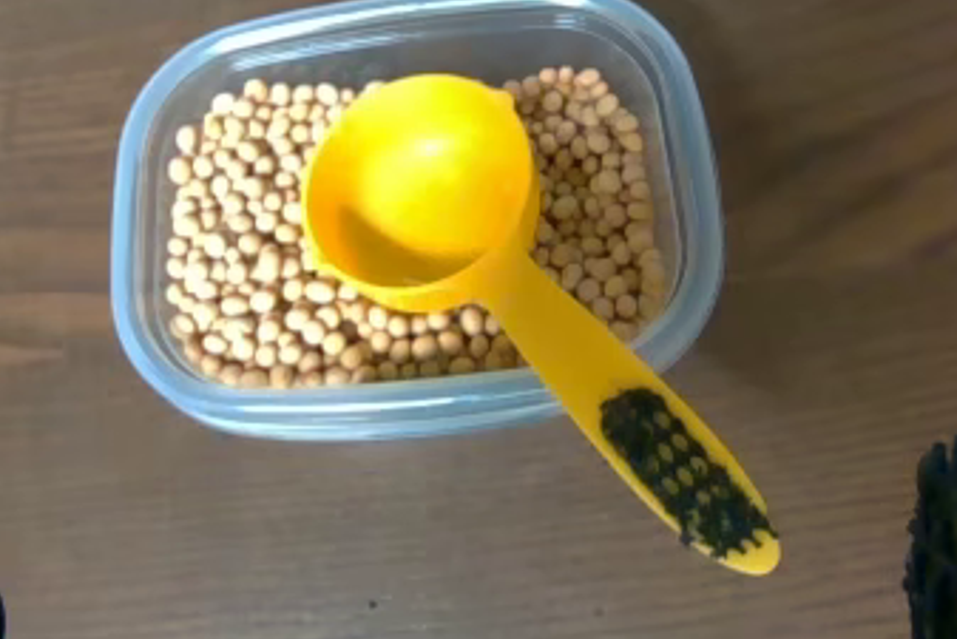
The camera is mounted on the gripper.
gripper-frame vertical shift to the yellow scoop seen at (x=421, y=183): 2.2 cm down
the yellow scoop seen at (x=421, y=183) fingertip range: 18.3 cm
